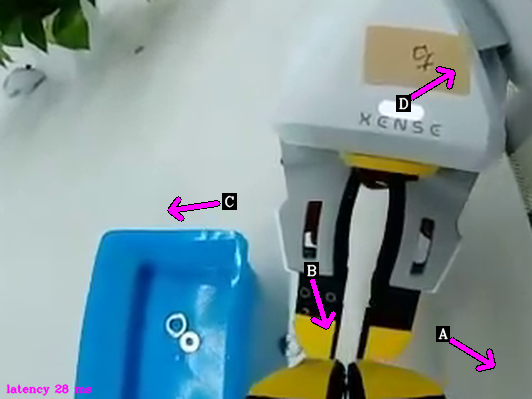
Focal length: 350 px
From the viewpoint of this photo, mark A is 20 cm away.
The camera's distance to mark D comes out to 7 cm.
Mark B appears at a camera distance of 16 cm.
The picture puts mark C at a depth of 32 cm.
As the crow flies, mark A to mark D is 23 cm.
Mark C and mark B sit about 21 cm from each other.
